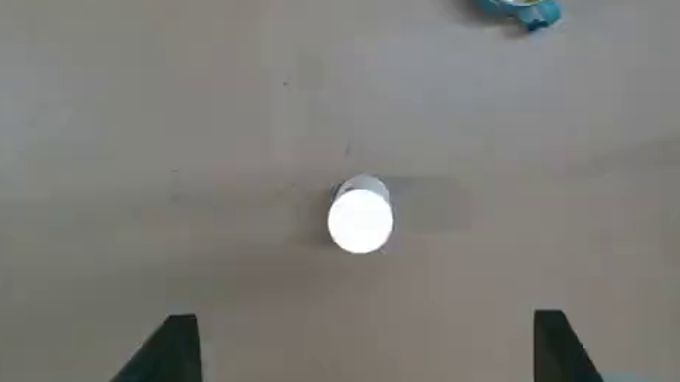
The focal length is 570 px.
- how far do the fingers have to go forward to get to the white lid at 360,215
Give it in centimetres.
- 34.6 cm
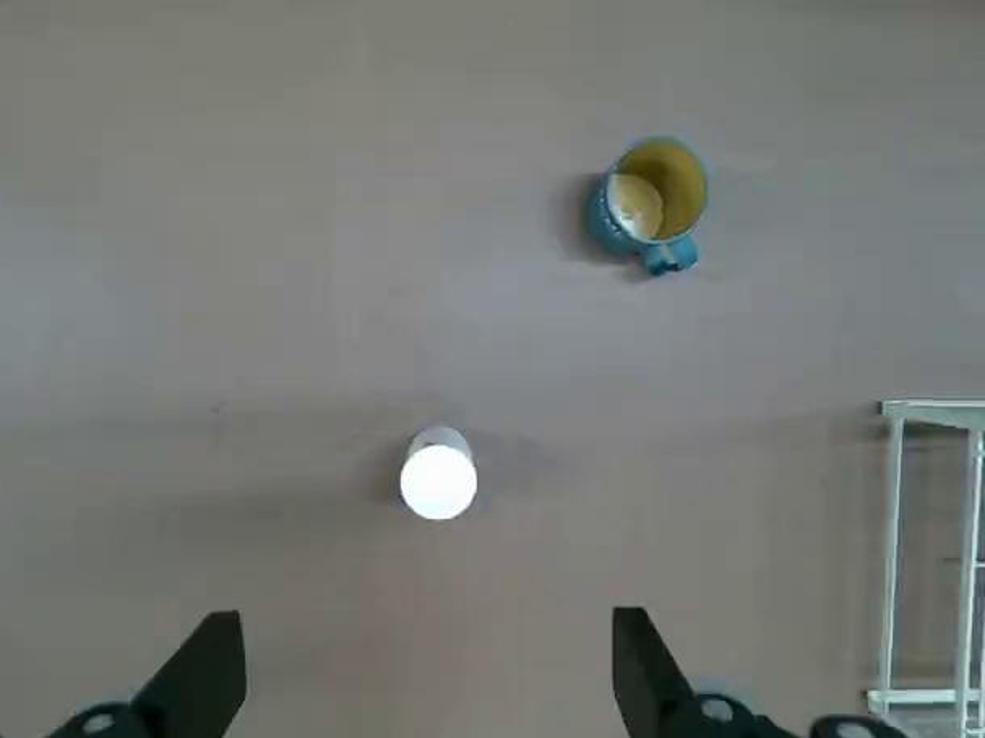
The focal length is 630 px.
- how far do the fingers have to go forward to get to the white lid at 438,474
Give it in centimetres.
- 32.1 cm
